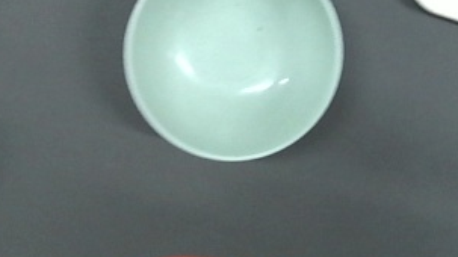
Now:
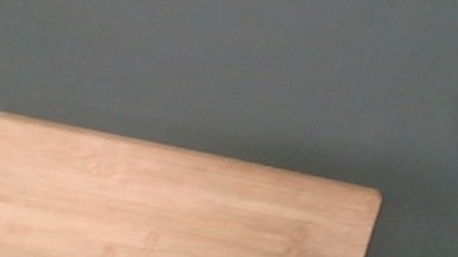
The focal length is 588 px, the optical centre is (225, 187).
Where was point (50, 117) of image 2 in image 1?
out of view
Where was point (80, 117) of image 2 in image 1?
out of view
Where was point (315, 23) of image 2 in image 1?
out of view
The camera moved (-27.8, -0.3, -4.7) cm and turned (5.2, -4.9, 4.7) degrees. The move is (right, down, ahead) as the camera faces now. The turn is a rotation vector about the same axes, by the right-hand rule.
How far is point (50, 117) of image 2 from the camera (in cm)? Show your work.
In image 1: out of view, so can't triangulate
Depth ≈ 48.8 cm
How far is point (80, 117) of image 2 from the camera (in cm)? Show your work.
In image 1: out of view, so can't triangulate
Depth ≈ 48.7 cm
